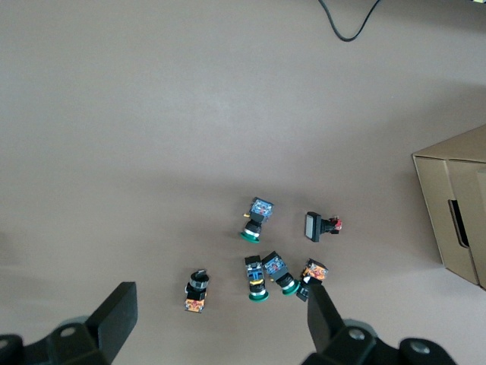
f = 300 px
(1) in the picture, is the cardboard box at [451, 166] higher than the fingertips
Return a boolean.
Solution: True.
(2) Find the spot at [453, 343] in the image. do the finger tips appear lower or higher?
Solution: In the image, the finger tips appear higher than the spot at [453, 343].
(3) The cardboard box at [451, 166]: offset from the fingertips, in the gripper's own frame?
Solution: The fingertips will meet the cardboard box at [451, 166] after a gripper-frame move of 33.5 centimeters right, 5.2 centimeters up and 29.5 centimeters forward.
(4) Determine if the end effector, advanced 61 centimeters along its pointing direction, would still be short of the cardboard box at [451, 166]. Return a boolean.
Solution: False
